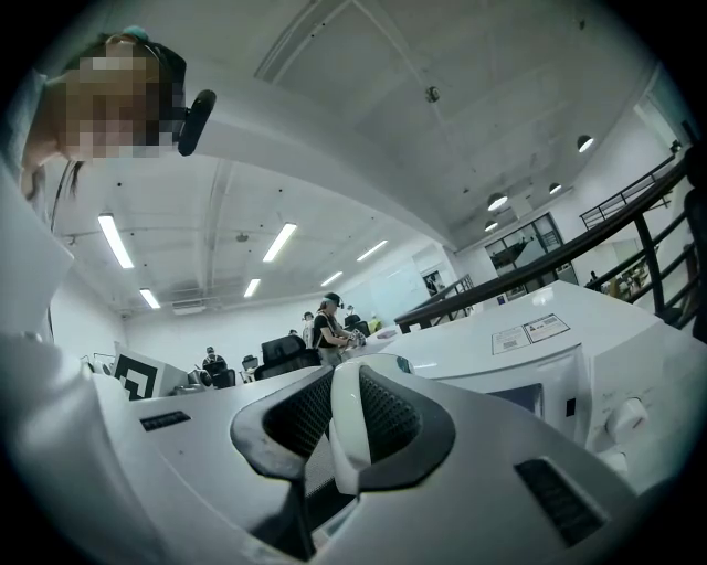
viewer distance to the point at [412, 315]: 0.97 m
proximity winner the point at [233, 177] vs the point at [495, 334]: The point at [495, 334]
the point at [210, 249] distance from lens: 2.90 m
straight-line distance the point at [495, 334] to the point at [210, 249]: 4.28 m
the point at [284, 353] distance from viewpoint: 1.11 m
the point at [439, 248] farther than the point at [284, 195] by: 2.05 m
